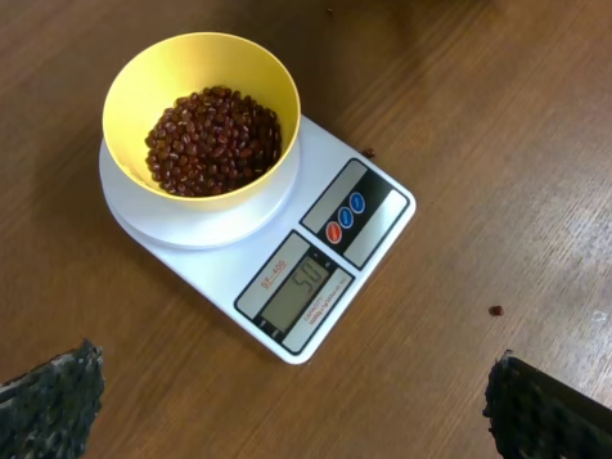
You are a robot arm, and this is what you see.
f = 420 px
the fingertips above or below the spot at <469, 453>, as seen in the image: above
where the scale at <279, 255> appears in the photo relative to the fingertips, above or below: above
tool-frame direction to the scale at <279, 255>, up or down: down
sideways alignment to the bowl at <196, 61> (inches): 3 left
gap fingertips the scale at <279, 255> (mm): 196
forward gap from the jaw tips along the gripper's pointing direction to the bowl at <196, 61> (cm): 24
